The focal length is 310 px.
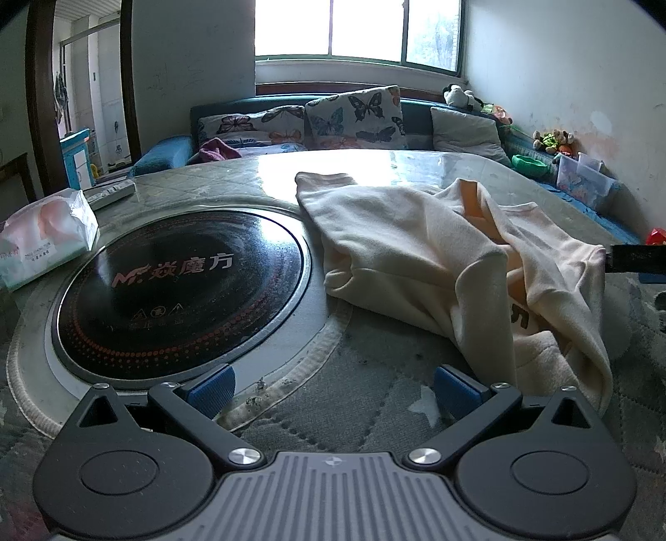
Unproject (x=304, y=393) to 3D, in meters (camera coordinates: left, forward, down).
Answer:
(0.016, 0.154, 0.051)

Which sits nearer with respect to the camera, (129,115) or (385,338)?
(385,338)

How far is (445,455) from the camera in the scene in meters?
0.06

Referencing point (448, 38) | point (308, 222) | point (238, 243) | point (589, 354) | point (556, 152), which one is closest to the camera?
point (589, 354)

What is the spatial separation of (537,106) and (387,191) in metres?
2.57

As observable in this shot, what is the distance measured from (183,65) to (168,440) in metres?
2.08

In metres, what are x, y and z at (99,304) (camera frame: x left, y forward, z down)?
(0.196, 0.204, 0.009)

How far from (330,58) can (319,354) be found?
111.99 inches

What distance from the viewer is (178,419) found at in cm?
7.4

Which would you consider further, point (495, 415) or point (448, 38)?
point (448, 38)

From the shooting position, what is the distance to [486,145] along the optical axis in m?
1.87

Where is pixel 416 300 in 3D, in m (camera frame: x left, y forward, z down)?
(-0.051, 0.191, 0.004)

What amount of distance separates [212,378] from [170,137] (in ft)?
6.57

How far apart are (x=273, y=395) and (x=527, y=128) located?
110.50 inches

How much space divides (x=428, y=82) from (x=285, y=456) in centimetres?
319.1

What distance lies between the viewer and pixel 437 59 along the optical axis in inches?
90.86

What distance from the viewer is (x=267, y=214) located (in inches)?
12.69

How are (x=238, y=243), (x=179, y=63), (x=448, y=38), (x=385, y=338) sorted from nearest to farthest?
(x=385, y=338), (x=238, y=243), (x=179, y=63), (x=448, y=38)

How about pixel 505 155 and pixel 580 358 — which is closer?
pixel 580 358

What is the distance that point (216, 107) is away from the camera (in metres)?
1.49

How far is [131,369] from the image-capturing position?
160 mm

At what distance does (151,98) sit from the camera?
1.37 meters

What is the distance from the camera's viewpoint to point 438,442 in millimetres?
67
